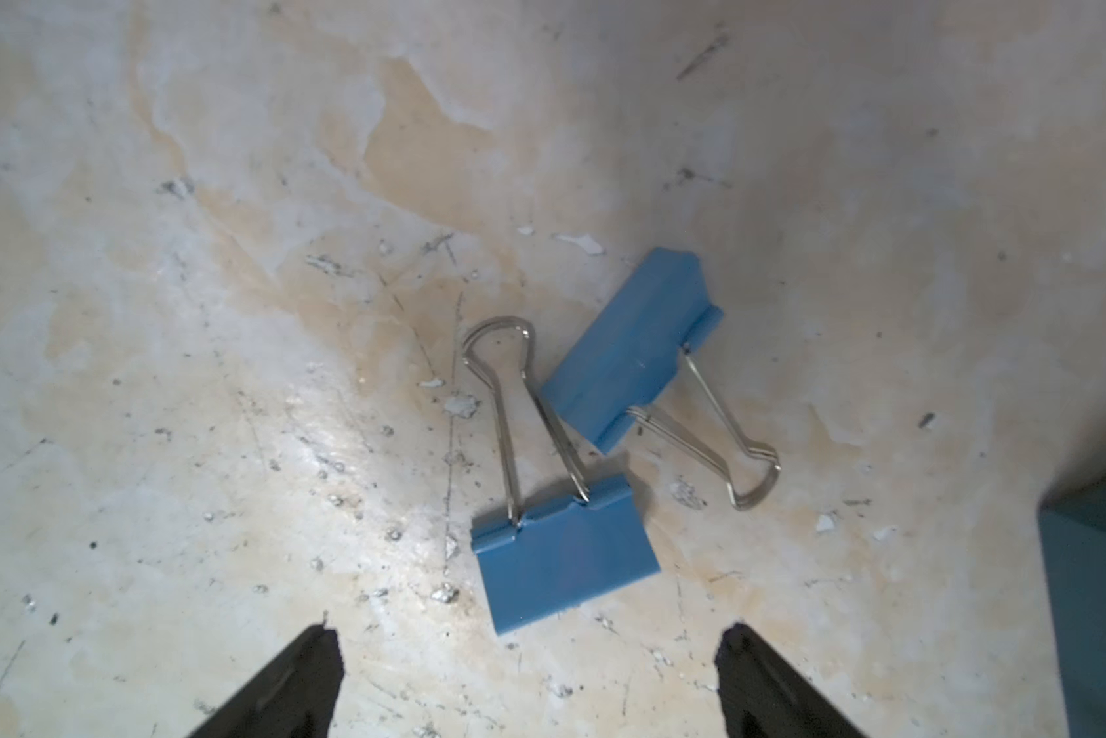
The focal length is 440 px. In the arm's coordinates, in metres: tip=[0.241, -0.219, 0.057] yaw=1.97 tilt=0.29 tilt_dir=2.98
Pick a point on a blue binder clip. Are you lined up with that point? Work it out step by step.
Blue binder clip: pixel (658, 318)
Going straight down, the gripper lands at: (518, 548)
Gap right in the picture ~ 0.039 m
Gap up in the picture ~ 0.063 m
Picture right, in the arm's axes = (cos(yaw), sin(yaw)) = (cos(1.97), sin(1.97)) = (-0.389, 0.921)
Picture up, in the arm's axes = (-sin(yaw), cos(yaw)) = (-0.921, -0.389)
Move = gap right * picture right + gap up * picture up = 0.039 * (-0.389, 0.921) + 0.063 * (-0.921, -0.389) = (-0.073, 0.011) m
New position = tip + move = (0.241, -0.219) + (-0.073, 0.011) = (0.168, -0.208) m
Length of the move = sqrt((-0.073)**2 + 0.011**2) = 0.074 m
Lined up (within 0.02 m)? 0.074 >= 0.02, so no
